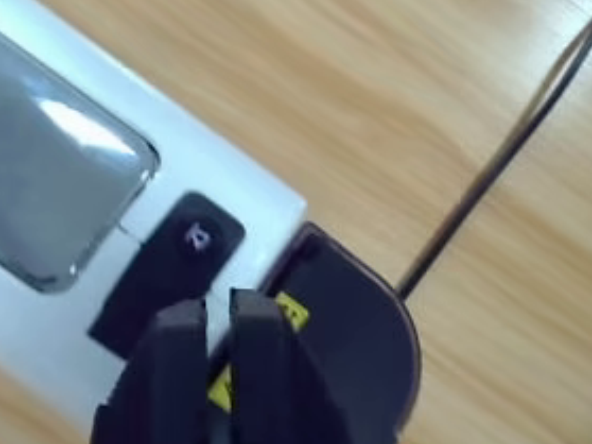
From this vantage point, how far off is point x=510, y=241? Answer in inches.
17.0in
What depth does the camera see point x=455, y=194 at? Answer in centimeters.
43.1cm
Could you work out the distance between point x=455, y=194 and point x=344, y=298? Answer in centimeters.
22.7cm
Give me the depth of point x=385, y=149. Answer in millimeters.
429mm
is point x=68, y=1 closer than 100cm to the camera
yes
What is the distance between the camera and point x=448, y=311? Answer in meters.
0.412m
